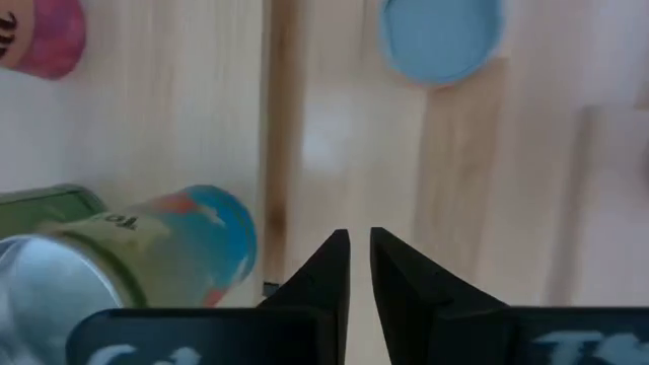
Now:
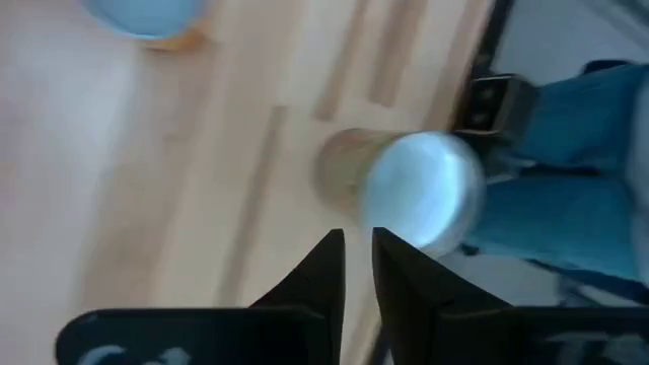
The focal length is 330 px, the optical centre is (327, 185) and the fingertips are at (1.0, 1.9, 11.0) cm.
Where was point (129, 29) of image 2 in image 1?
[418, 80]
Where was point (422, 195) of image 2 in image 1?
out of view
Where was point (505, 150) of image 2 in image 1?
out of view
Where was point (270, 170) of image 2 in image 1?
[585, 183]
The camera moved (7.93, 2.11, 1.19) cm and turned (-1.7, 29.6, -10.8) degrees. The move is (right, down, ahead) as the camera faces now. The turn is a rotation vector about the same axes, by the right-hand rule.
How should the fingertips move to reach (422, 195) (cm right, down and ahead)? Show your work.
Same point in image 1: out of view, so can't triangulate
Estimated depth ≈ 15.9 cm
Right of the camera = (x − centre x) × depth ÷ focal length = (422 − 327) × 15.9 ÷ 330 = 4.6 cm
Down from the camera = (y − centre y) × depth ÷ focal length = (195 − 185) × 15.9 ÷ 330 = 0.5 cm
Offset = (right, down, depth) − fingertips = (4.6, 0.5, 15.9) − (1.0, 1.9, 11.0) = (3.6, -1.4, 4.9) cm
Is that point where the fingertips would close? no
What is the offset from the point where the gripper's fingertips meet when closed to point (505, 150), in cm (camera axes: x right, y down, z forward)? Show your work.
Same point in image 1: out of view, so can't triangulate
Estimated depth ≈ 23.7 cm
Right of the camera = (x − centre x) × depth ÷ focal length = (505 − 327) × 23.7 ÷ 330 = 12.8 cm
Down from the camera = (y − centre y) × depth ÷ focal length = (150 − 185) × 23.7 ÷ 330 = -2.5 cm
Offset = (right, down, depth) − fingertips = (12.8, -2.5, 23.7) − (1.0, 1.9, 11.0) = (11.8, -4.4, 12.7) cm
Is that point where the fingertips would close? no
